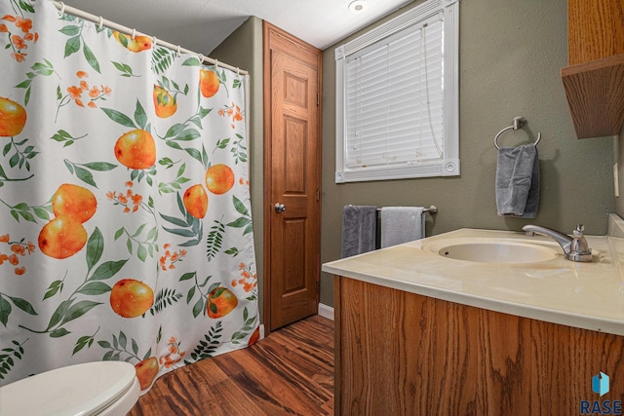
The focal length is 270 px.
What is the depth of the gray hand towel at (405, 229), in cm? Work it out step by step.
Opposite edges: (380, 227), (424, 227)
Actual span ≈ 26.7 cm
Span in pixels = 424 - 380 = 44 px
Distance = focal length × actual span / span in pixels = 270 × 26.7 / 44 = 163.8 cm
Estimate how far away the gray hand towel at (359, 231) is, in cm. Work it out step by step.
Opposite edges: (359, 205), (359, 254)
Actual span ≈ 33.4 cm
Span in pixels = 254 - 205 = 49 px
Distance = focal length × actual span / span in pixels = 270 × 33.4 / 49 = 184.0 cm
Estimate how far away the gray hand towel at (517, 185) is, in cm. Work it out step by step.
Opposite edges: (522, 144), (522, 218)
Actual span ≈ 33.8 cm
Span in pixels = 218 - 144 = 74 px
Distance = focal length × actual span / span in pixels = 270 × 33.8 / 74 = 123.3 cm
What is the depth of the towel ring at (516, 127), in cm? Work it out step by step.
Opposite edges: (493, 139), (541, 134)
Actual span ≈ 23.2 cm
Span in pixels = √((541 - 493)² + (139 - 134)²) = 48 px
Distance = focal length × actual span / span in pixels = 270 × 23.2 / 48 = 130.5 cm
